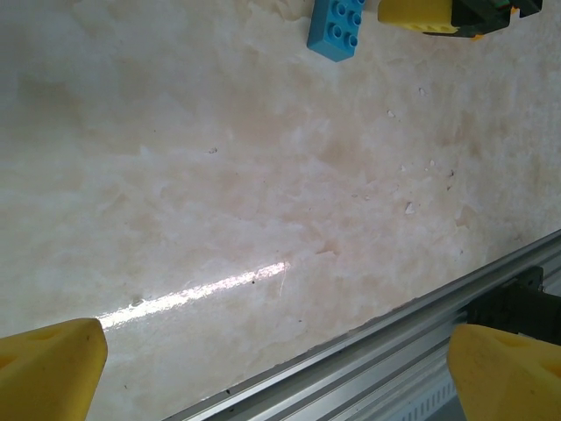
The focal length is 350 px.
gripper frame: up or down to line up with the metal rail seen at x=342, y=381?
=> You'd move down.
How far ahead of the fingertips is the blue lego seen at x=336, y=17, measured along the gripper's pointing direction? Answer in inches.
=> About 8.4 inches, forward only.
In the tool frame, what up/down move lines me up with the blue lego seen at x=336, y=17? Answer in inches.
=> You'd move 3.6 inches up.
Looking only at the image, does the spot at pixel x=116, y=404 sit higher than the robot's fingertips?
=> No.
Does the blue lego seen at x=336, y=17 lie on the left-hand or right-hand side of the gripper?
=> Right, I think.
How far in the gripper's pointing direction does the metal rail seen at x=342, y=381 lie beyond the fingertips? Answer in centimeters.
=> That'd be 15.7 centimeters.
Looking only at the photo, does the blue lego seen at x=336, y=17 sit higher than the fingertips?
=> Yes.
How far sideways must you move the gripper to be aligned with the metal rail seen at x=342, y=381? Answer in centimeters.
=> Estimate: 6.3 centimeters right.
